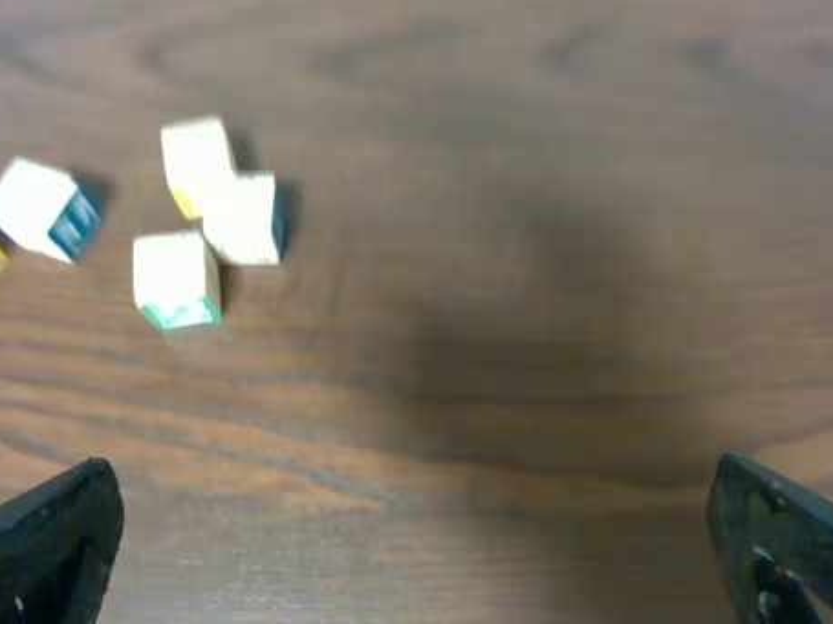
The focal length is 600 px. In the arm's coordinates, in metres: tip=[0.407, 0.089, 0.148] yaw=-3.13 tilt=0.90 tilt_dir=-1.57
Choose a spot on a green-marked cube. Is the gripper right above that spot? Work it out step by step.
Green-marked cube: at (174, 266)
Spot straight below the gripper: (396, 559)
Gap right in the picture ≈ -0.098 m
Gap up in the picture ≈ 0.112 m
Picture right, in the arm's axes = (cos(yaw), sin(yaw)) = (cos(-3.13), sin(-3.13)) = (-1.000, -0.012)
Picture up, in the arm's axes = (-sin(yaw), cos(yaw)) = (0.012, -1.000)
Move = gap right × picture right + gap up × picture up = -0.098 × (-1.000, -0.012) + 0.112 × (0.012, -1.000) = (0.099, -0.111) m
New position = tip + move = (0.407, 0.089) + (0.099, -0.111) = (0.506, -0.022) m
Distance to move = √(0.099² + (-0.111)²) = 0.149 m
Lined up (within 0.02 m)? 0.149 ≥ 0.02, so no
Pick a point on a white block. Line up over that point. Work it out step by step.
White block: at (39, 205)
Spot straight below the gripper: (396, 559)
Gap right in the picture ≈ -0.164 m
Gap up in the picture ≈ 0.141 m
Picture right, in the arm's axes = (cos(yaw), sin(yaw)) = (cos(-3.13), sin(-3.13)) = (-1.000, -0.012)
Picture up, in the arm's axes = (-sin(yaw), cos(yaw)) = (0.012, -1.000)
Move = gap right × picture right + gap up × picture up = -0.164 × (-1.000, -0.012) + 0.141 × (0.012, -1.000) = (0.166, -0.139) m
New position = tip + move = (0.407, 0.089) + (0.166, -0.139) = (0.573, -0.050) m
Distance to move = √(0.166² + (-0.139)²) = 0.217 m
Lined up before moving (within 0.02 m)? 0.217 ≥ 0.02, so no
